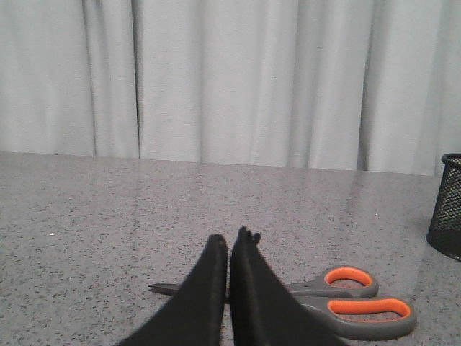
Input: In the image from the wrist camera, what shift lines the gripper up on the scissors near (354, 303)? Report lengths in inches. Reply in plain English.
Output: 3.8 inches to the right and 5.1 inches down.
Input: i need the depth for the scissors near (354, 303)
Report lengths in inches. Reply in plain English.
Output: Roughly 10.8 inches from the viewpoint.
